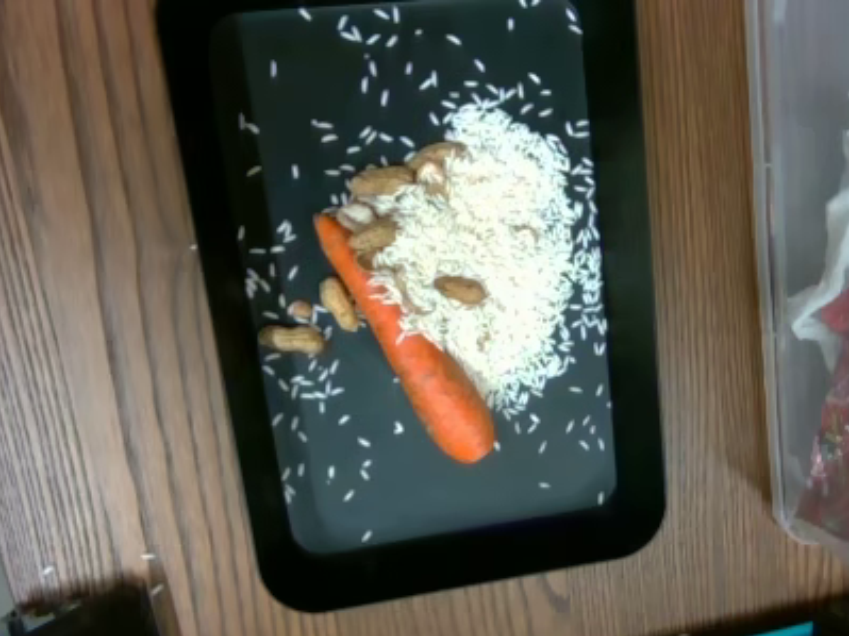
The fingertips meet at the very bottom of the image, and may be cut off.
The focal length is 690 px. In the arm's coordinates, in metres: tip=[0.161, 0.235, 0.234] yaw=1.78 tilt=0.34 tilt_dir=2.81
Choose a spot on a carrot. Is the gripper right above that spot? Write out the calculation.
Carrot: pixel (450, 407)
Where the gripper would land: (390, 374)
Offset right in the picture ≈ 0.025 m
Offset up in the picture ≈ -0.012 m
Picture right, in the arm's axes = (cos(yaw), sin(yaw)) = (cos(1.78), sin(1.78)) = (-0.208, 0.978)
Picture up, in the arm's axes = (-sin(yaw), cos(yaw)) = (-0.978, -0.208)
Move = offset right · picture right + offset up · picture up = 0.025 · (-0.208, 0.978) + (-0.012) · (-0.978, -0.208) = (0.007, 0.027) m
New position = tip + move = (0.161, 0.235) + (0.007, 0.027) = (0.168, 0.262) m
Length of the move = √(0.007² + 0.027²) = 0.028 m
Lined up (within 0.02 m)? 0.028 ≥ 0.02, so no
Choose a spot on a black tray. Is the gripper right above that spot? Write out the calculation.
Black tray: pixel (445, 524)
Where the gripper would land: (390, 374)
Offset right in the picture ≈ 0.027 m
Offset up in the picture ≈ -0.077 m
Picture right, in the arm's axes = (cos(yaw), sin(yaw)) = (cos(1.78), sin(1.78)) = (-0.208, 0.978)
Picture up, in the arm's axes = (-sin(yaw), cos(yaw)) = (-0.978, -0.208)
Move = offset right · picture right + offset up · picture up = 0.027 · (-0.208, 0.978) + (-0.077) · (-0.978, -0.208) = (0.070, 0.042) m
New position = tip + move = (0.161, 0.235) + (0.070, 0.042) = (0.231, 0.277) m
Length of the move = √(0.070² + 0.042²) = 0.082 m
Lined up (within 0.02 m)? 0.082 ≥ 0.02, so no
